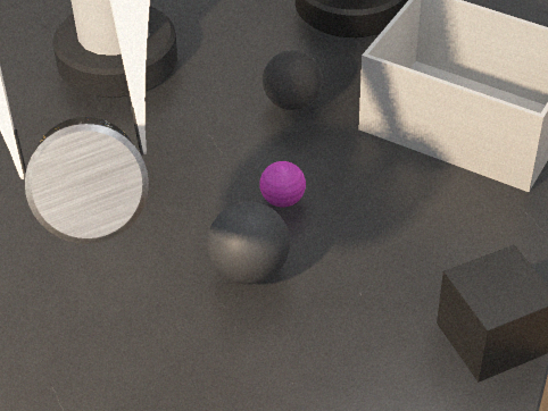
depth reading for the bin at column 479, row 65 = 108.2 centimeters
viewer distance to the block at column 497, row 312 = 81.7 centimeters
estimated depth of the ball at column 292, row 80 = 103.5 centimeters
